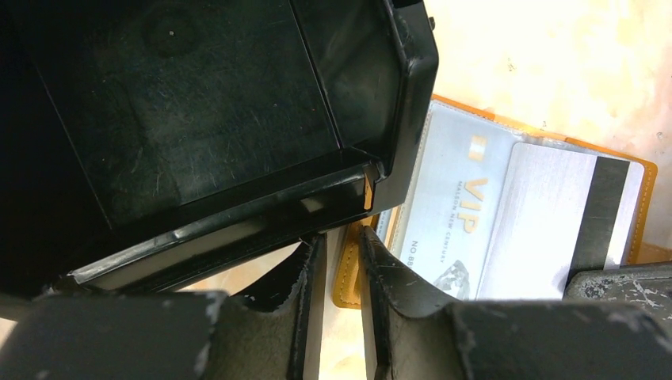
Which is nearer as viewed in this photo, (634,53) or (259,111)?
(259,111)

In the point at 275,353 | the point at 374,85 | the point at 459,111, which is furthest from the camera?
the point at 459,111

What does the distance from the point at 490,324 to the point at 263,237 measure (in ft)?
0.30

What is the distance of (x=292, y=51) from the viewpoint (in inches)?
5.68

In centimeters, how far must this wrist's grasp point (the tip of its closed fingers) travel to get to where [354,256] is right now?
1.4

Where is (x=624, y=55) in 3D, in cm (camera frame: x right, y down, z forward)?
(15.4, -7.3, 18.4)

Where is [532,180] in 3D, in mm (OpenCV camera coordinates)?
(99, -5, 176)

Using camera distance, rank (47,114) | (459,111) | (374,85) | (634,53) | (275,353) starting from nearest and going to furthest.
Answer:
(275,353) → (374,85) → (47,114) → (459,111) → (634,53)

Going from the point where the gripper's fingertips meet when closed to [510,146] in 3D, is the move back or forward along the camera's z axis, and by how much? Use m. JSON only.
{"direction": "forward", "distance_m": 0.023}

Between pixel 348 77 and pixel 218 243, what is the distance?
0.225 feet

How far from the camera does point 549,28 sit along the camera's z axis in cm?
17.2

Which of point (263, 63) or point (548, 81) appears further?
point (548, 81)

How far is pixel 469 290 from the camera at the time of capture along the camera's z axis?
0.564 feet

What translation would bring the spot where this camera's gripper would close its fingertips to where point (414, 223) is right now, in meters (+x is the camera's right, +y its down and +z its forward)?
(0.035, -0.003, 0.014)

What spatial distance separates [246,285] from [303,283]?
57 mm

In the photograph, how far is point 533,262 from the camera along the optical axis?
18.0 cm

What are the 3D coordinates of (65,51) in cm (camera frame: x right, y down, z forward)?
(-10.3, -5.2, 12.6)

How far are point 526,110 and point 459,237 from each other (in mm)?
74

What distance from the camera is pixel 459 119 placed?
16.5cm

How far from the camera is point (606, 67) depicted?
18.2cm

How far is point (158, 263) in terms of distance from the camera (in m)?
0.10

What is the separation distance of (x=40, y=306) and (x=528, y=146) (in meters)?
0.19

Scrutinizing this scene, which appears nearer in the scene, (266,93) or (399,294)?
(399,294)

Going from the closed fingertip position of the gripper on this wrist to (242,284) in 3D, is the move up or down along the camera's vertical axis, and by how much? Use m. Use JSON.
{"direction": "down", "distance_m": 0.021}

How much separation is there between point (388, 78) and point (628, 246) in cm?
19.7

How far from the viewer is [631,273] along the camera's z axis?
0.14 metres

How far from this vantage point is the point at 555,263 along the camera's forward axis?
0.18 meters
